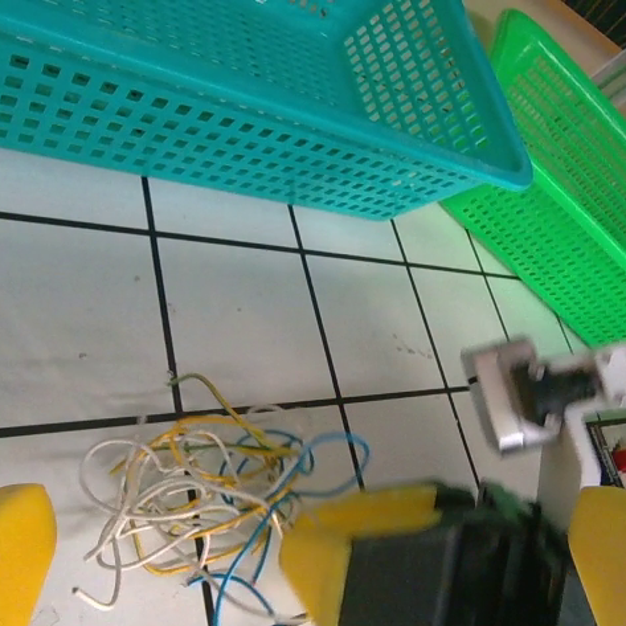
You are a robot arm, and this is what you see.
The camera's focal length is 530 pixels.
Which 3D move takes the teal basket at pixel (399, 78) to the tile at pixel (48, 336), stated as camera left/right, up/down and forward/back distances? (Unit: metres) Use signs: + is right and up and forward.
Answer:
-0.186, -0.197, -0.182
in the image, relative to the green basket at pixel (606, 238), is the tile left or right?
Answer:
left
Should the green basket at pixel (606, 238) go down or up in the frame in order to reach the teal basket at pixel (399, 78)?
Answer:
up
To get the green basket at pixel (606, 238) over to the tile, would it have to move closer to the camera or farther from the camera?
Answer:
closer
